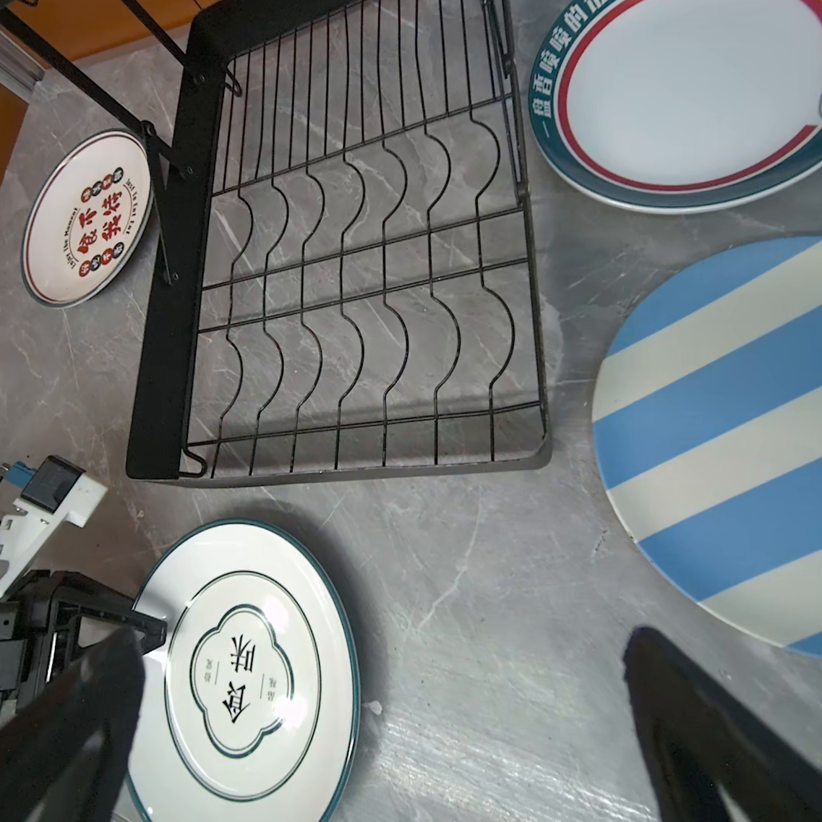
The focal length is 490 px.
The gripper-frame move from the fingertips to the cream plate near (251, 685) is 8.9 centimeters left, 25.0 centimeters down and 15.4 centimeters forward.
